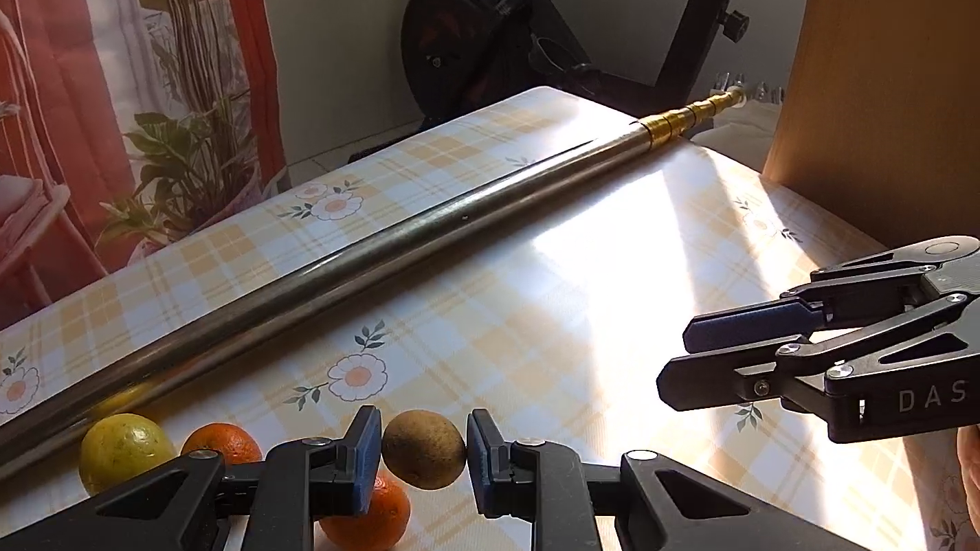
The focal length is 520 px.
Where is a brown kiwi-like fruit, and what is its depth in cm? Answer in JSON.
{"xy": [420, 444], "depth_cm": 13.4}
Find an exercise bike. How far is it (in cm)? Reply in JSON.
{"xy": [485, 35], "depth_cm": 103.1}
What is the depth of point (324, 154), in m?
1.444
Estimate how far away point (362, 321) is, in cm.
28.9
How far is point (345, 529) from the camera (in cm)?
17.8
